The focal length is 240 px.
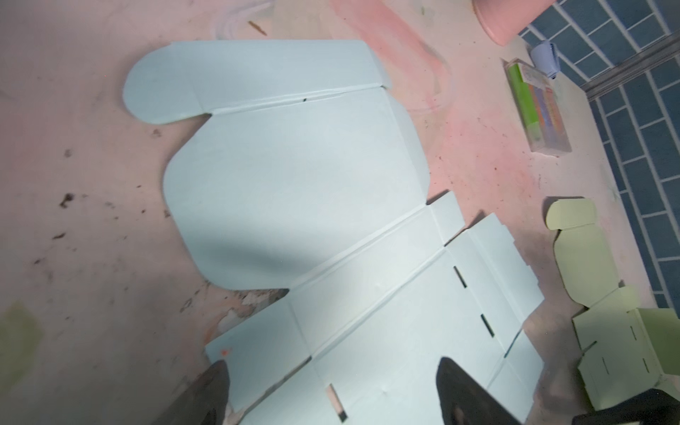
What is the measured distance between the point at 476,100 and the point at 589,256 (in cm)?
28.9

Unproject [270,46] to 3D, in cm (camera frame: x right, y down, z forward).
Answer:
(-4.6, -13.2, 18.1)

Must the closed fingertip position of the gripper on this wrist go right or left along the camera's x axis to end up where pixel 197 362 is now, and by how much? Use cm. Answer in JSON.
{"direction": "left", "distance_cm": 6.5}

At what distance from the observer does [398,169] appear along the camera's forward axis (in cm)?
21.3

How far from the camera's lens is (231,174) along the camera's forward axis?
14.6 cm

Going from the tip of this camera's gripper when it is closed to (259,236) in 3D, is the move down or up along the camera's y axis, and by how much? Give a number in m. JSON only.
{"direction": "up", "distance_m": 0.048}

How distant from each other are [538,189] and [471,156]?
5.93 inches

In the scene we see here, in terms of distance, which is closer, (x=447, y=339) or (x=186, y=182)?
(x=186, y=182)

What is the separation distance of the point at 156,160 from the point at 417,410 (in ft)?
0.728

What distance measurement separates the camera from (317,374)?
142mm

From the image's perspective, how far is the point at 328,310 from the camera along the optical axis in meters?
0.154

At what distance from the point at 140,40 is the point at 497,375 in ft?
1.134

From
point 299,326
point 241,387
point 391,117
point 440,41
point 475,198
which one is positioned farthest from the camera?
point 440,41

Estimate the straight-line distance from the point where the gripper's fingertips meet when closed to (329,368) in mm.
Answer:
58

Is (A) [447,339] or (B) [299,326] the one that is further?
(A) [447,339]

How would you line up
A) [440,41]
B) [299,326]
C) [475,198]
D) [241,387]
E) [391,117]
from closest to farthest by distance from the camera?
[241,387] < [299,326] < [391,117] < [475,198] < [440,41]

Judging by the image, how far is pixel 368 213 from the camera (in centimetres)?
18.7

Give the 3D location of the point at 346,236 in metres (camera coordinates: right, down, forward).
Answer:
(0.011, 0.003, 0.173)

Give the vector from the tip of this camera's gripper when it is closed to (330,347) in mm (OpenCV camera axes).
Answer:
(1, 16, 55)

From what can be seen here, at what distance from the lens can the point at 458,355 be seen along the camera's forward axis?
19.5 cm

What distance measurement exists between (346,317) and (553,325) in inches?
10.92

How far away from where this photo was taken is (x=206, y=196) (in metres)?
0.136

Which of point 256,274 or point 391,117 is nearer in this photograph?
point 256,274

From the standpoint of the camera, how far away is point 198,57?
0.505ft

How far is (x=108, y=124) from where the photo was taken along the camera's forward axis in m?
0.123

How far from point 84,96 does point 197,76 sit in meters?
0.057

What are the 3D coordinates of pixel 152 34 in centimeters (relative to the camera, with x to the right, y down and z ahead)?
(-10.7, -11.1, 14.4)
